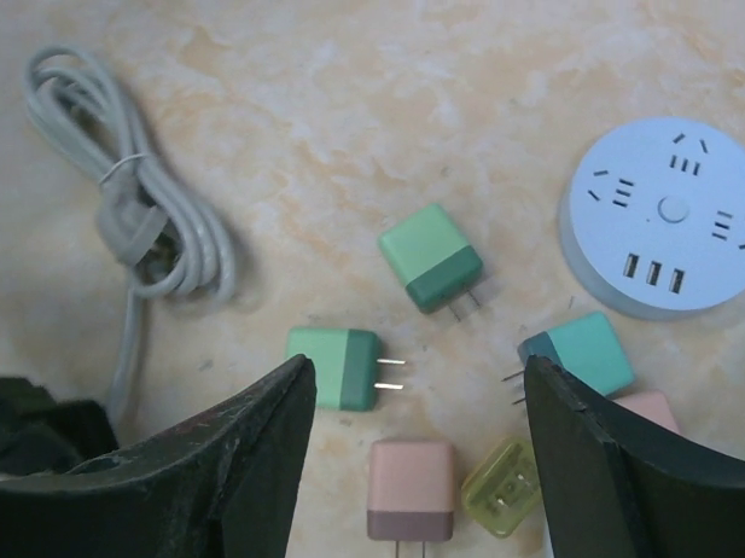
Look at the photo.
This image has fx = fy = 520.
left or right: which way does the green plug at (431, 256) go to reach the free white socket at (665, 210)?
right

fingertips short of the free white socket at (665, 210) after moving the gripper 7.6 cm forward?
yes

